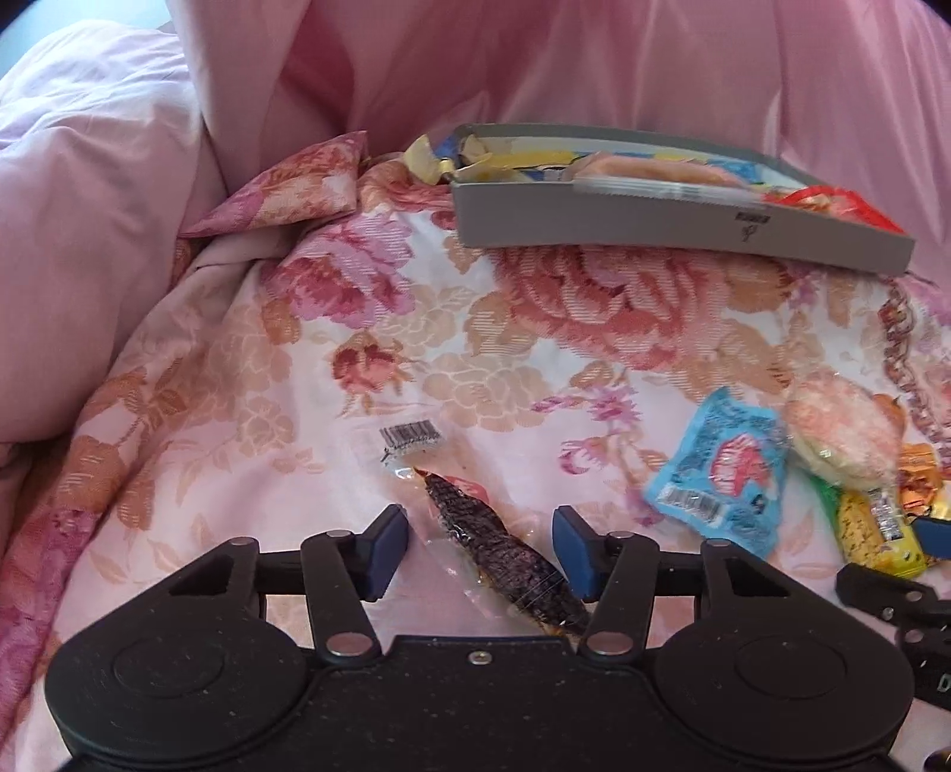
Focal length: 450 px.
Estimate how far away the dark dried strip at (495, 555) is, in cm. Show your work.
Real span ≈ 1.6 cm
Edge pixels: (480, 573), (514, 535)
Apparent span = √((514 - 480)² + (573 - 535)²) = 51 px
Depth = focal length · real span / apparent span = 450 · 1.6 / 51 = 14.1 cm
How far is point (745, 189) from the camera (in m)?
0.18
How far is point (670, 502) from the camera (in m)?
0.17
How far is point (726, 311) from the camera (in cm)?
23.8
